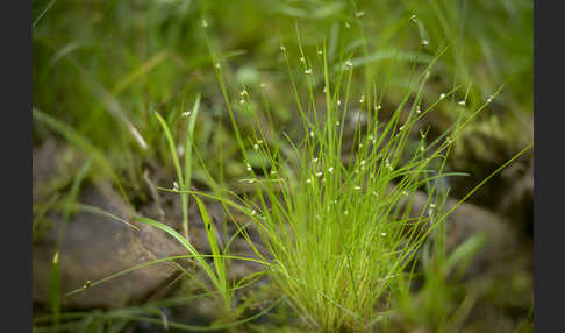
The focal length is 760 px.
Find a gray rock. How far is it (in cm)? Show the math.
Pixel: (102, 254)
Edges: (33, 259), (185, 250)
Span in the image = sqrt((185 - 33)**2 + (259 - 250)**2) = 152 px
Real span ~ 7.0 cm
Depth = focal length * real span / span in the image = 760 * 7.0 / 152 = 35.0 cm
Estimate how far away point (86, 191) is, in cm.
38.2
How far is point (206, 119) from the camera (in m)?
0.43
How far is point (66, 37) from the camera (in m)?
0.45
